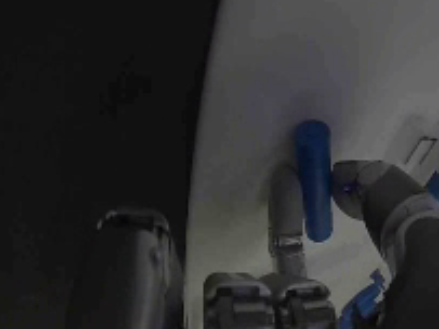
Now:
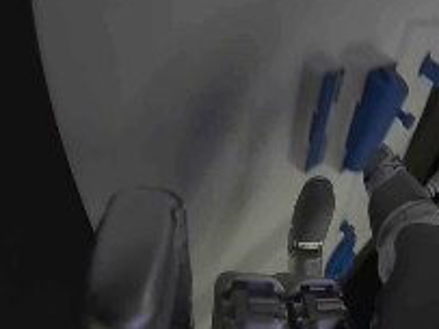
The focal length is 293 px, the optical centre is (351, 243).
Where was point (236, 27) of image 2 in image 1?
[372, 63]
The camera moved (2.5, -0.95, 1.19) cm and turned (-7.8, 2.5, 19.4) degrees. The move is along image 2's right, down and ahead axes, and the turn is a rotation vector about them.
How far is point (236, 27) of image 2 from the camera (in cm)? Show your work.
Same point in image 1: (372, 63)
Lens distortion: too large to triangulate
Depth by eye: about 9.8 cm
